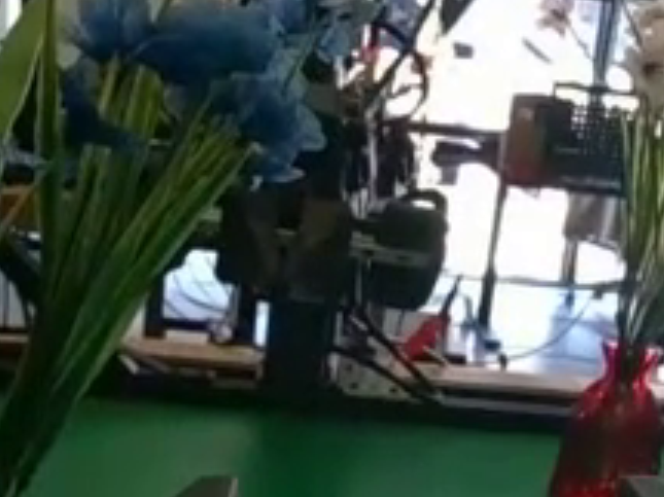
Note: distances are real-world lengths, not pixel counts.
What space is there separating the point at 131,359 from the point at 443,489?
0.283m

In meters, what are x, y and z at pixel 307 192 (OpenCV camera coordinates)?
(-0.014, -0.031, 0.582)

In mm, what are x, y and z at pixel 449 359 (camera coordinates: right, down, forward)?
(103, 98, 871)

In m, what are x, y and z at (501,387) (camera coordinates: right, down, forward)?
(0.144, 0.118, 0.841)

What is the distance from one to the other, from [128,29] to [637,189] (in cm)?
39.0

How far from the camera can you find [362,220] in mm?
598

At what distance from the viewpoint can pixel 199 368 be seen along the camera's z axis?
795mm

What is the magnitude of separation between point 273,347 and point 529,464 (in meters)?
0.217

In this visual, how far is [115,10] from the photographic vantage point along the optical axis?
29.1cm

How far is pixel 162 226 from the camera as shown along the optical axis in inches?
11.55

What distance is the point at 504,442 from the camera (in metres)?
0.738

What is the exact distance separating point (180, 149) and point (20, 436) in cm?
9.7

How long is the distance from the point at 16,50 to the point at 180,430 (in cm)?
47.1

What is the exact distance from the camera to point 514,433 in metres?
0.756

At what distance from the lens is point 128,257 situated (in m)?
0.289

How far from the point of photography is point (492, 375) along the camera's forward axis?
880mm

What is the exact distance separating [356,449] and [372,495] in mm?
82

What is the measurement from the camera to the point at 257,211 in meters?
0.574
